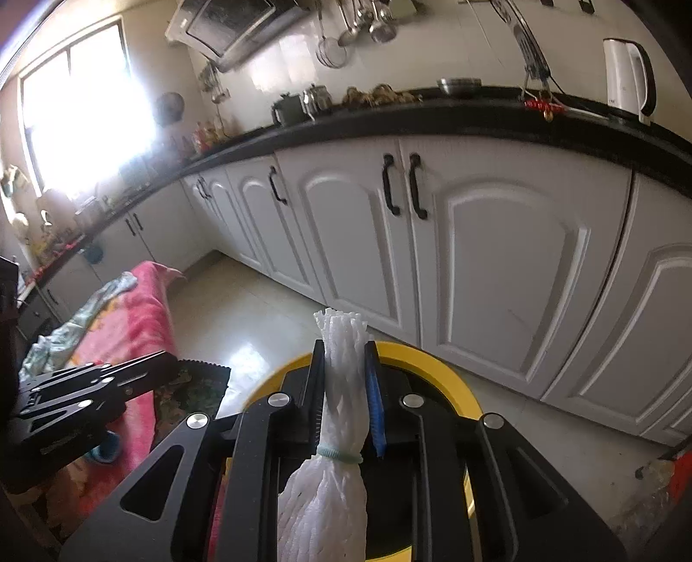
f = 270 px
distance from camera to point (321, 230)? about 73.0 centimeters
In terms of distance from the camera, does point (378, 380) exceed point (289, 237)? nope
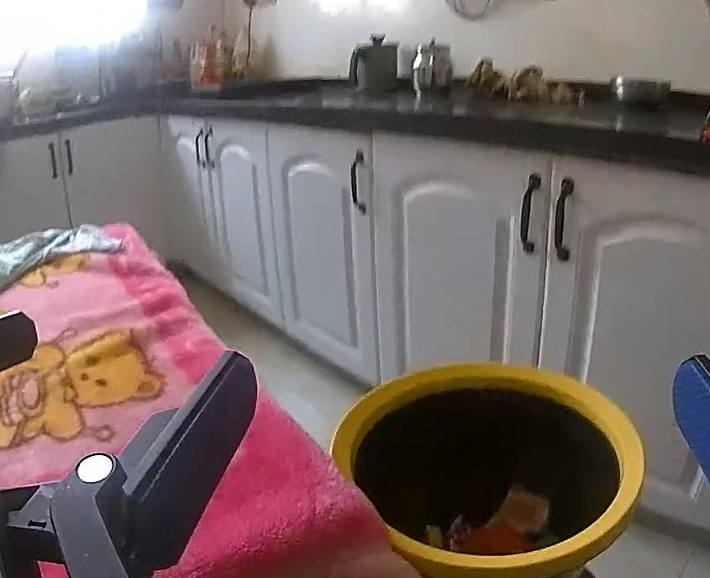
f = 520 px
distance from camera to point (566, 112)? about 82.9 centimeters
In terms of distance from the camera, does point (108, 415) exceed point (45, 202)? nope
